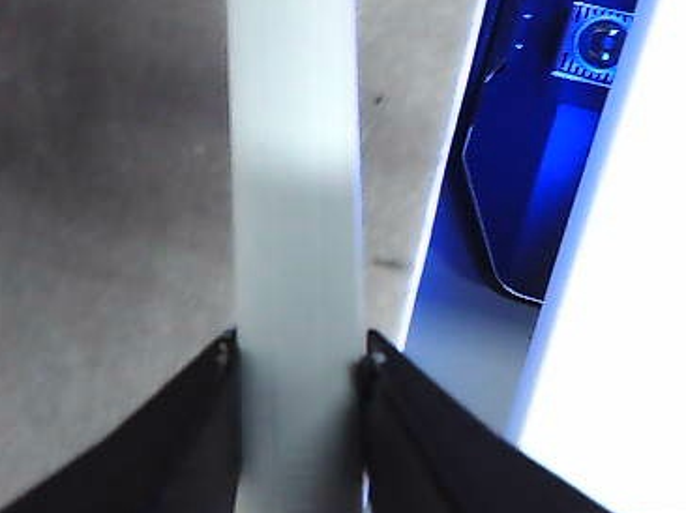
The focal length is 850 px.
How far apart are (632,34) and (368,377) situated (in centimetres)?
16.2

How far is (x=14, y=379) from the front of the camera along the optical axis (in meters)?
0.263

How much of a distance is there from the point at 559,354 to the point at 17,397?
0.164 m

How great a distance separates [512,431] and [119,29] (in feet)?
0.547

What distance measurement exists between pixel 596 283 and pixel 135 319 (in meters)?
0.135

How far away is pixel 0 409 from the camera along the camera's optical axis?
10.46 inches

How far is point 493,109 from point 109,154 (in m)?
0.692

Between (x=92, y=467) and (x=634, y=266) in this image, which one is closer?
(x=92, y=467)

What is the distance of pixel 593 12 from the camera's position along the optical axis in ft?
2.693

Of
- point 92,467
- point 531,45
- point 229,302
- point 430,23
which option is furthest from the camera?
point 531,45

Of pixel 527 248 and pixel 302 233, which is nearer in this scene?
pixel 302 233

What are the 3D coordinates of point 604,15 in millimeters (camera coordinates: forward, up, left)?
(821, 233, -252)

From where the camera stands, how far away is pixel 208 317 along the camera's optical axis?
0.833 feet

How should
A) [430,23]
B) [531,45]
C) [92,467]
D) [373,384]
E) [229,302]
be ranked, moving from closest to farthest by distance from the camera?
[92,467] → [373,384] → [430,23] → [229,302] → [531,45]

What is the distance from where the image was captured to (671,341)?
247mm

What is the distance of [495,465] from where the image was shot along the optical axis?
0.302 ft

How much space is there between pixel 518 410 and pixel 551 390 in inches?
0.59

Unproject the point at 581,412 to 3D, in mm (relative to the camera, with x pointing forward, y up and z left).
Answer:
(253, -45, -68)

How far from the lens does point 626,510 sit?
25.8 cm

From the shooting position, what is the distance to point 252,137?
115mm

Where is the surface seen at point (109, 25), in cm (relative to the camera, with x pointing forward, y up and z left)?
(23.8, 6.7, 6.7)

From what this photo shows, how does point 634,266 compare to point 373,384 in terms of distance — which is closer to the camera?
point 373,384

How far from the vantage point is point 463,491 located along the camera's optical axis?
0.087 meters
